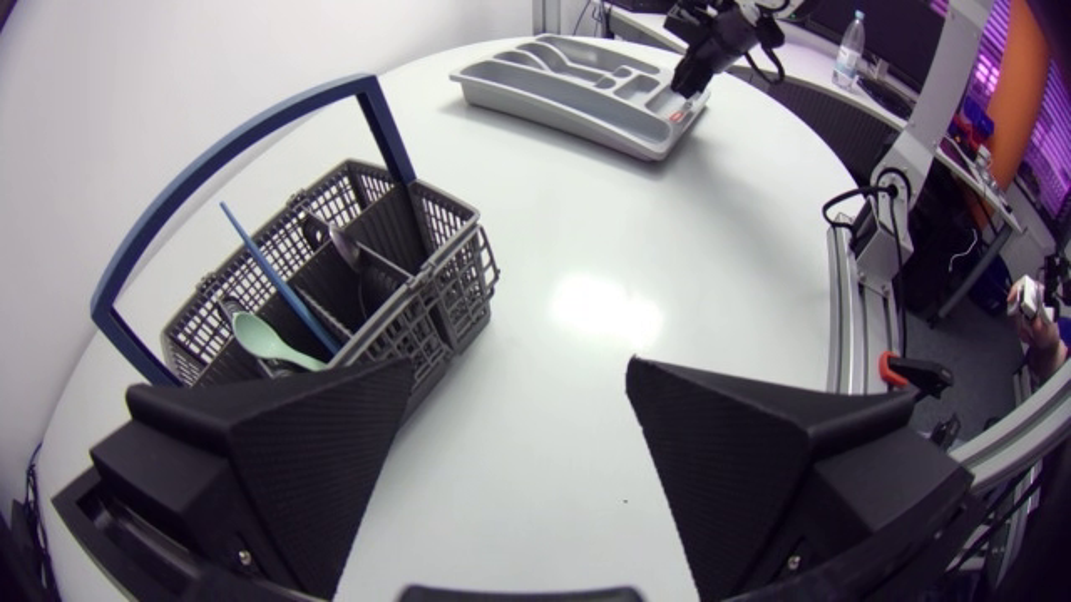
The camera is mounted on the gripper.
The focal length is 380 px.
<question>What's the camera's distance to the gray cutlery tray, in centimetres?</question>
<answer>49.8 centimeters.</answer>
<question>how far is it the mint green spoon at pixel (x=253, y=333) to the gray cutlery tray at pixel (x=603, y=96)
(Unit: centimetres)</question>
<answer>51.2 centimeters.</answer>
